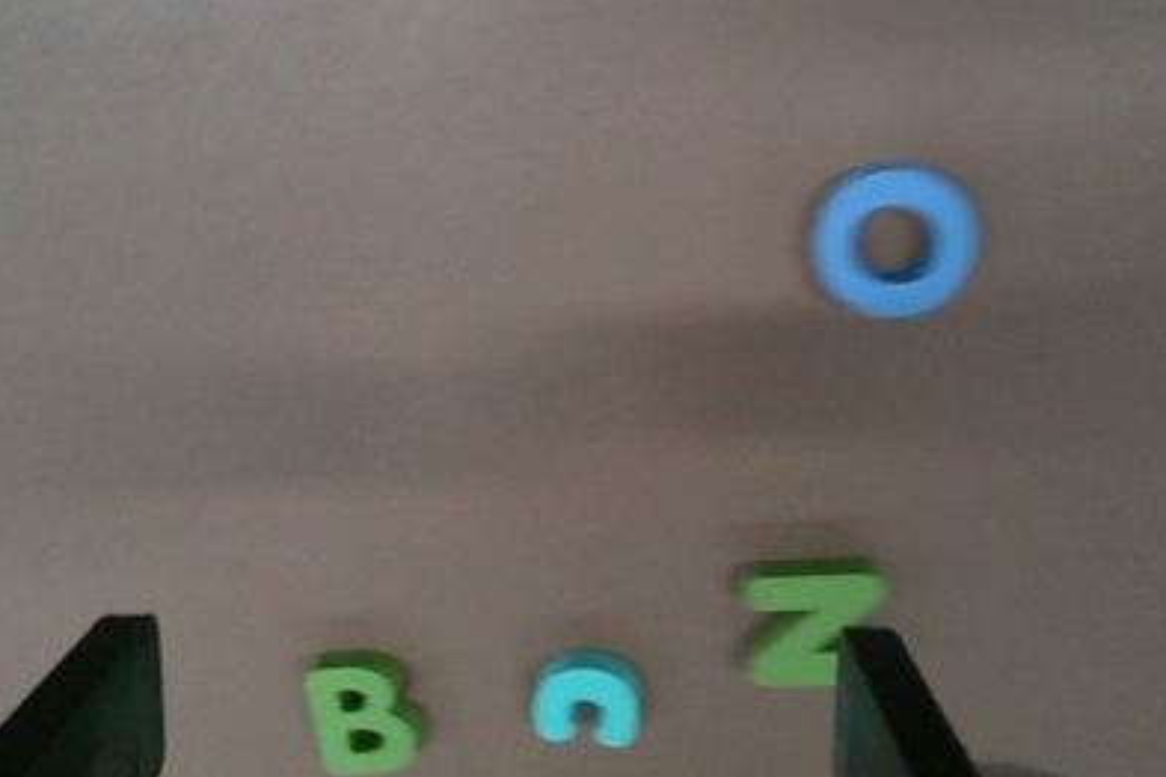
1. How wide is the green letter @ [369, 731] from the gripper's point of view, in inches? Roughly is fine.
1 in
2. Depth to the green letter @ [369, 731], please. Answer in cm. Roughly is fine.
30 cm
